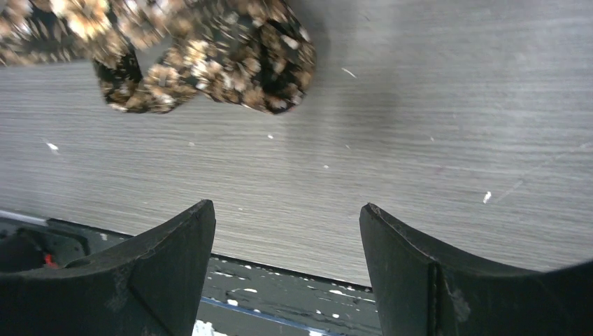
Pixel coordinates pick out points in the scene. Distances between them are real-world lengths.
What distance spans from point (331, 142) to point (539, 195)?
0.450ft

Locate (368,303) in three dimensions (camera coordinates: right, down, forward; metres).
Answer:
(0.067, 0.116, 0.265)

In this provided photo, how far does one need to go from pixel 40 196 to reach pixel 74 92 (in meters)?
0.173

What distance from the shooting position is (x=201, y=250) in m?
0.124

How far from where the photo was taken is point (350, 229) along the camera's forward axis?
0.245 meters

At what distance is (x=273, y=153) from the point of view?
244mm

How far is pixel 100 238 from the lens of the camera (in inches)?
14.44

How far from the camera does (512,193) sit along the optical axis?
19.5cm

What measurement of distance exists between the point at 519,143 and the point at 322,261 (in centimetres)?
17.0

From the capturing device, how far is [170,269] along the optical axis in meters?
0.094

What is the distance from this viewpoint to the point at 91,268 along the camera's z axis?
0.217 feet

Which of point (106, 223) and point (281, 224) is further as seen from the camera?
point (106, 223)

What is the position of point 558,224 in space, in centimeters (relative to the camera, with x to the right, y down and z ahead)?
(17.1, 3.4, 19.2)

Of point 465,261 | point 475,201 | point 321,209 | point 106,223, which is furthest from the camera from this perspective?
point 106,223

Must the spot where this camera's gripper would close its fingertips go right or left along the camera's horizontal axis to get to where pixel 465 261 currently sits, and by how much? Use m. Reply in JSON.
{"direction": "right", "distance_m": 0.046}

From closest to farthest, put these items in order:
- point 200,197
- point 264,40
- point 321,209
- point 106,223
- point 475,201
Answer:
point 264,40 < point 475,201 < point 321,209 < point 200,197 < point 106,223

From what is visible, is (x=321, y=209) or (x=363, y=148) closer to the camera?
(x=363, y=148)

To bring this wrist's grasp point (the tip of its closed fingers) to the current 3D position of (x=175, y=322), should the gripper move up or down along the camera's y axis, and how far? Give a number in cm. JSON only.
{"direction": "down", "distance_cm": 3.1}

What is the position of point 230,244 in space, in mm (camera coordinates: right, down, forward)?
(-61, 71, 296)

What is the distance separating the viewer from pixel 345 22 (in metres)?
0.191

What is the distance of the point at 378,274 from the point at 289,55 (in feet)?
0.422

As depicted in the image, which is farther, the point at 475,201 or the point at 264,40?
the point at 475,201

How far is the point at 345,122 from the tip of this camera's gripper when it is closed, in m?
0.094

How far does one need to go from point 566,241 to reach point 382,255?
0.543ft

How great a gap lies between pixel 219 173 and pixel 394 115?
0.154 m

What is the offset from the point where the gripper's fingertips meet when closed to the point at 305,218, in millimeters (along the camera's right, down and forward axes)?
(14, 21, 106)

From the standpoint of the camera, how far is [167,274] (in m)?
0.092
